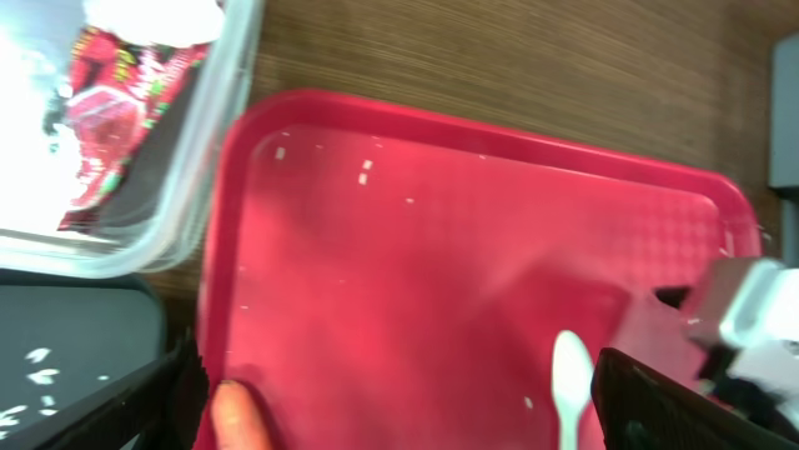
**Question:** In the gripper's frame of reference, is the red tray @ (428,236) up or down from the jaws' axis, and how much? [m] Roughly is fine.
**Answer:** It's 0.04 metres down.

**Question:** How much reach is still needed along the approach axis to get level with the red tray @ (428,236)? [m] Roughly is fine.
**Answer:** Still 0.15 metres.

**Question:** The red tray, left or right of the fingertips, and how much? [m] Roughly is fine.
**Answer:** About 0.02 metres right.

